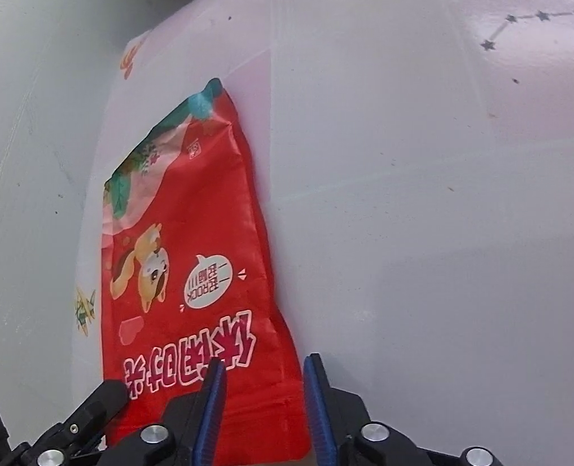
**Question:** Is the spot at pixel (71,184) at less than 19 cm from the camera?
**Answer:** No.

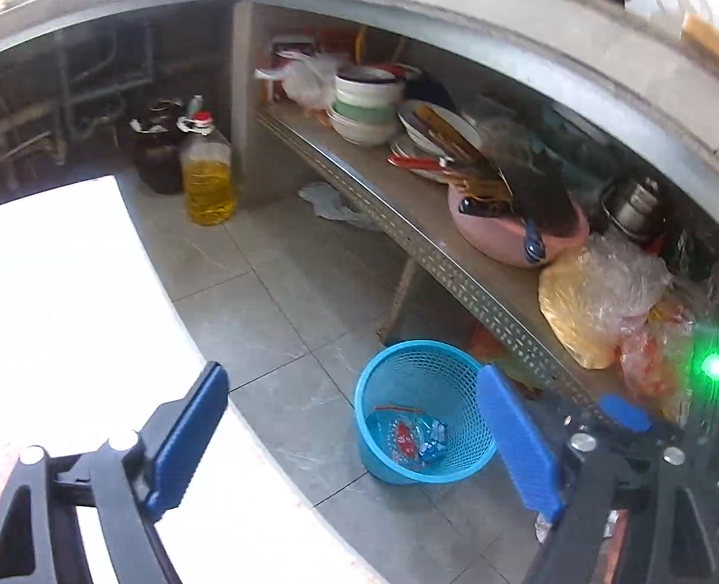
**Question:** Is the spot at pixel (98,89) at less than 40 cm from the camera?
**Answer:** No.

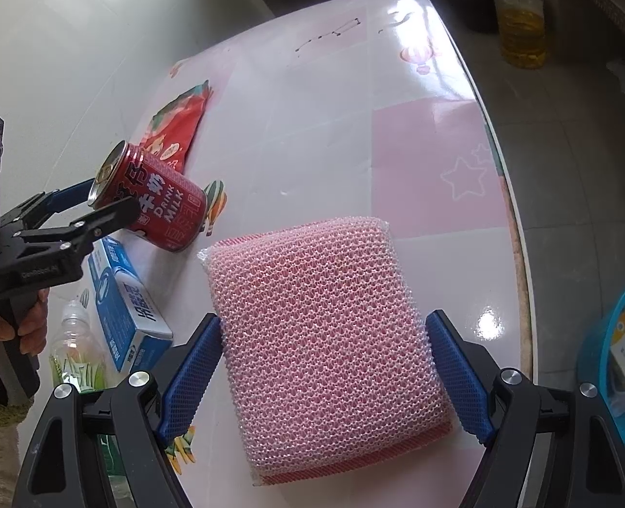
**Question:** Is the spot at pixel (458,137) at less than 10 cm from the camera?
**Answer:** No.

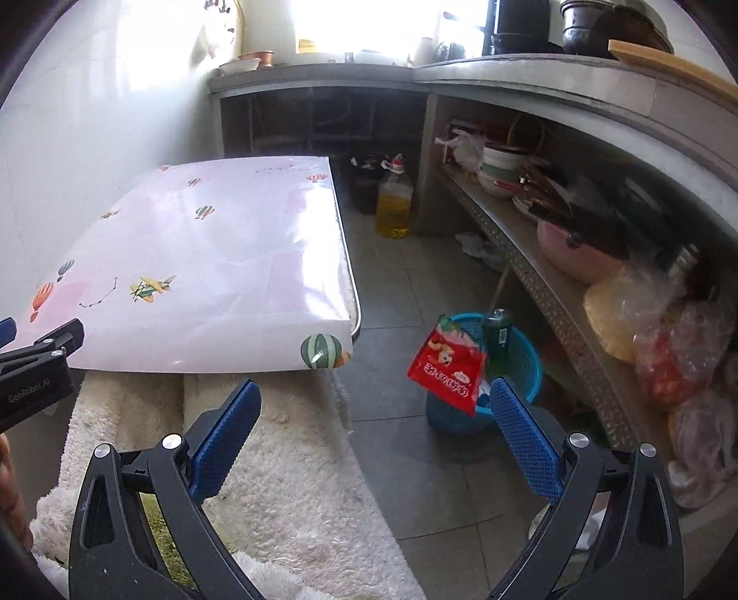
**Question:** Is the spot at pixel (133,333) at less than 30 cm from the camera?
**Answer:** Yes.

